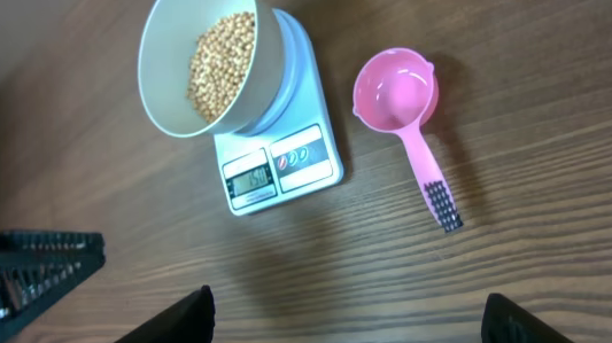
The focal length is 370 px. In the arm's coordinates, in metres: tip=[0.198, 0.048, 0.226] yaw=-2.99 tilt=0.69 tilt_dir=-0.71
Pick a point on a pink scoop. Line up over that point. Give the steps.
Pink scoop: at (396, 88)
Where the gripper would land: (488, 236)
Offset right in the image ≈ -0.076 m
Offset up in the image ≈ 0.132 m
Image right, in the arm's axes = (cos(yaw), sin(yaw)) = (cos(-2.99), sin(-2.99)) = (-0.989, -0.151)
Image up, in the arm's axes = (-sin(yaw), cos(yaw)) = (0.151, -0.989)
Move = offset right * image right + offset up * image up = -0.076 * (-0.989, -0.151) + 0.132 * (0.151, -0.989) = (0.095, -0.119) m
Goal = tip + move = (0.198, 0.048) + (0.095, -0.119) = (0.293, -0.071) m
Length of the move = sqrt(0.095^2 + (-0.119)^2) = 0.152 m
Already lined up (within 0.02 m)? 0.152 >= 0.02, so no
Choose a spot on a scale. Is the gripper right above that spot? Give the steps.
Scale: at (279, 163)
Where the gripper would land: (488, 236)
Offset right in the image ≈ -0.206 m
Offset up in the image ≈ 0.068 m
Image right, in the arm's axes = (cos(yaw), sin(yaw)) = (cos(-2.99), sin(-2.99)) = (-0.989, -0.151)
Image up, in the arm's axes = (-sin(yaw), cos(yaw)) = (0.151, -0.989)
Move = offset right * image right + offset up * image up = -0.206 * (-0.989, -0.151) + 0.068 * (0.151, -0.989) = (0.214, -0.036) m
Goal = tip + move = (0.198, 0.048) + (0.214, -0.036) = (0.412, 0.012) m
Length of the move = sqrt(0.214^2 + (-0.036)^2) = 0.217 m
Lined up (within 0.02 m)? 0.217 >= 0.02, so no
